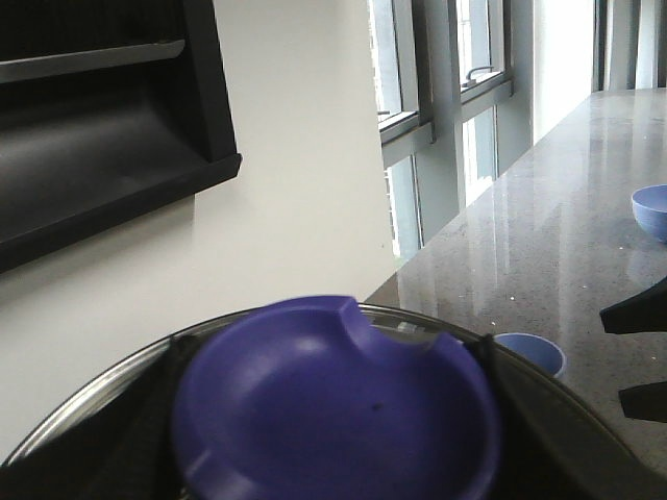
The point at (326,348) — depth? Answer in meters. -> 0.095
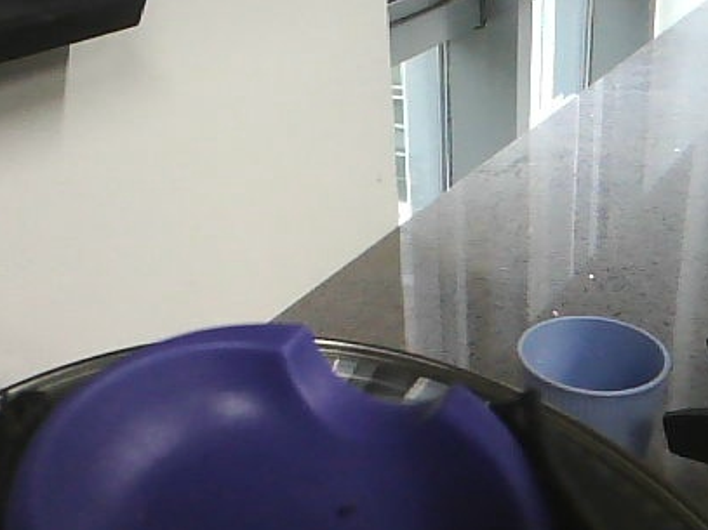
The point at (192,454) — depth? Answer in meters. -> 0.091
